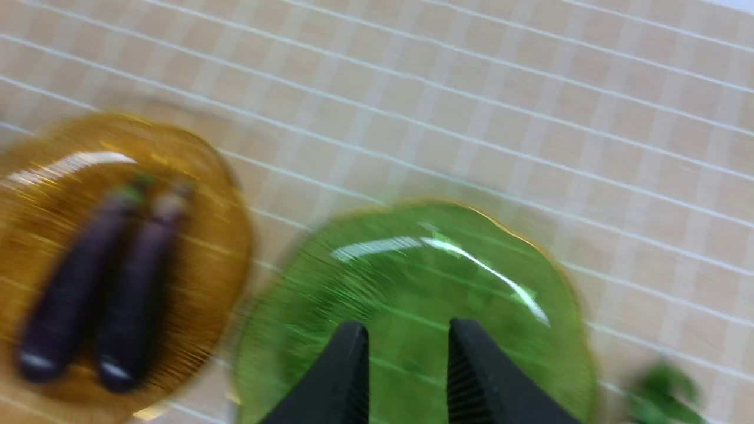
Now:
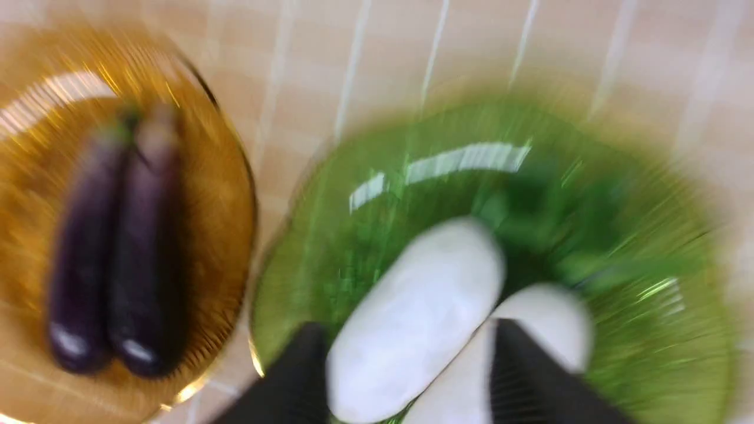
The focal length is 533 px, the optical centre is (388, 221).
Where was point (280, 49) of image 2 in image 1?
[280, 158]
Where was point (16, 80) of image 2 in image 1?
[53, 141]
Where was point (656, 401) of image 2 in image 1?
out of view
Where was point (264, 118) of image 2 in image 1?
[259, 203]
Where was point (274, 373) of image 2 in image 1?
on the gripper
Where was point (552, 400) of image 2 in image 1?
on the gripper
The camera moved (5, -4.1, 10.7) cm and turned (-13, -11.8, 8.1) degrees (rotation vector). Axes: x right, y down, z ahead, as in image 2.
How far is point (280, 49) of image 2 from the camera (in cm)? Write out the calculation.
In image 1: (280, 158)
Lens distortion: small
Corrected for the turn = (280, 158) rotated by (13, 11.8, -8.1) degrees = (372, 42)
Parallax in x = 372 − 280 = 92 px
Pixels from centre = 372 − 388 = -16 px
Depth = (focal length × move right − pixels from centre × move ahead) / parallax = (533 × 5 − (-16) × 10.7) / 92 = (2665 − (-171.2)) / 92 = 2836.2 / 92 = 30.8 cm
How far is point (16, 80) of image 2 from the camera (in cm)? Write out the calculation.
In image 1: (53, 141)
Lens distortion: small
Corrected for the turn = (53, 141) rotated by (13, 11.8, -8.1) degrees = (163, 65)
Parallax in x = 163 − 16 = 147 px
Pixels from centre = 163 − 388 = -225 px
Depth = (focal length × move right − pixels from centre × move ahead) / parallax = (533 × 5 − (-225) × 10.7) / 147 = (2665 − (-2407.5)) / 147 = 5072.5 / 147 = 34.5 cm
